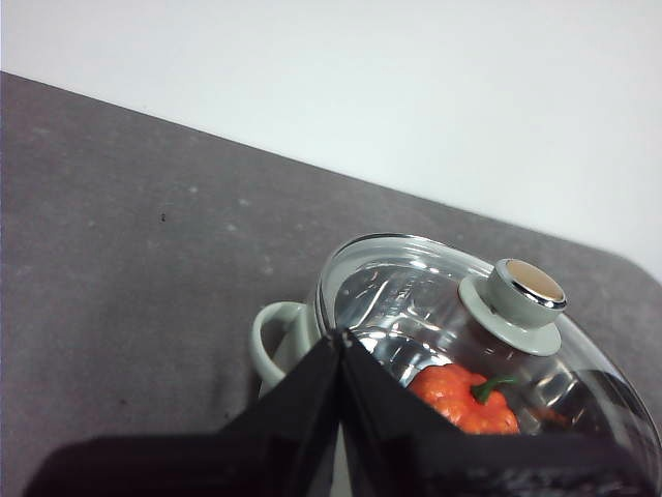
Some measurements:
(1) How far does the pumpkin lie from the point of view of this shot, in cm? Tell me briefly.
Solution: It's 31.6 cm away.
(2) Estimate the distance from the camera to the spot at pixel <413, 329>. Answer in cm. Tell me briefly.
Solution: Its depth is about 42.6 cm.
